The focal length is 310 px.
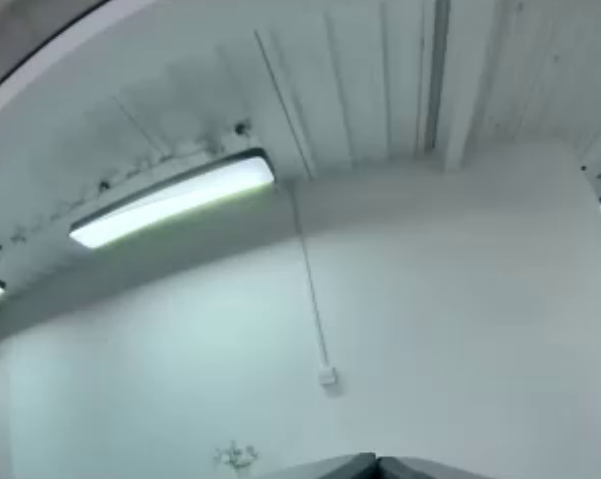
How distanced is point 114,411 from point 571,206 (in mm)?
3362

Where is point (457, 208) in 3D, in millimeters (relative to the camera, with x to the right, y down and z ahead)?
(973, -230, 1785)

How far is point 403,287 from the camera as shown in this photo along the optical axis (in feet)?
5.344

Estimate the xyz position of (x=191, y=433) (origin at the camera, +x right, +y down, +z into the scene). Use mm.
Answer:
(-679, 1075, 1551)

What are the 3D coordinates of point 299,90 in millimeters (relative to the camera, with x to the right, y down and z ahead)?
(-25, -775, 1592)

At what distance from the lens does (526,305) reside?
4.516ft

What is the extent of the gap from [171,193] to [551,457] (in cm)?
234.5

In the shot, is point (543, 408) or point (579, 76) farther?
point (579, 76)

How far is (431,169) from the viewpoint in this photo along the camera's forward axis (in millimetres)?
1975

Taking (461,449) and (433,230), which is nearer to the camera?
(461,449)

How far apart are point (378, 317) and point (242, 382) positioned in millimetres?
850

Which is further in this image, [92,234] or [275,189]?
[275,189]

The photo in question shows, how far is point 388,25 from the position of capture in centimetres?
130.4

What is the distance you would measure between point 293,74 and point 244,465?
1.857 metres

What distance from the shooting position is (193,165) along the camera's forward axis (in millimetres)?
1827

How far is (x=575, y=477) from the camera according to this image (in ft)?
2.774

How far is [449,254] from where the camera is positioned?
1.648 metres

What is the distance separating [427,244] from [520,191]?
0.790m

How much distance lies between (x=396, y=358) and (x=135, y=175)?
1834 mm

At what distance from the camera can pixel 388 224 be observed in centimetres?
184.9

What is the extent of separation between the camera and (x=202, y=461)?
145.6 cm
